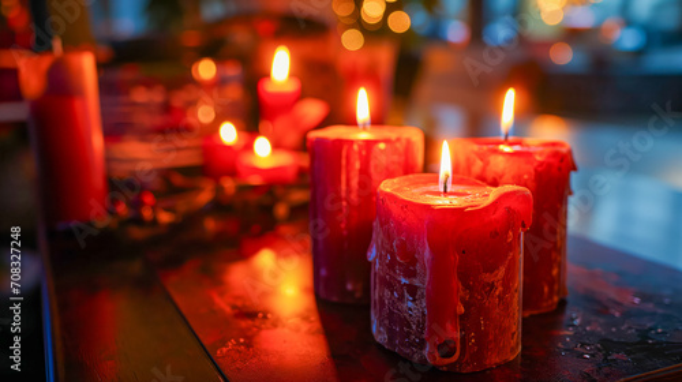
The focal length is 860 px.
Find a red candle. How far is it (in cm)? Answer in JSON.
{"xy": [449, 270], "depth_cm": 40.5}
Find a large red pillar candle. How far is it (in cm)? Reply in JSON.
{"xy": [546, 201], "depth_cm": 48.2}
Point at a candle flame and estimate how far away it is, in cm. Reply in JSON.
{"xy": [445, 169], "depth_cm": 42.8}
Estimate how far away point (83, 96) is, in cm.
66.0
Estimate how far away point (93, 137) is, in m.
0.669
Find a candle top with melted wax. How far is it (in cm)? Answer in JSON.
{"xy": [364, 133], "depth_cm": 50.9}
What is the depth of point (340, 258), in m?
0.501
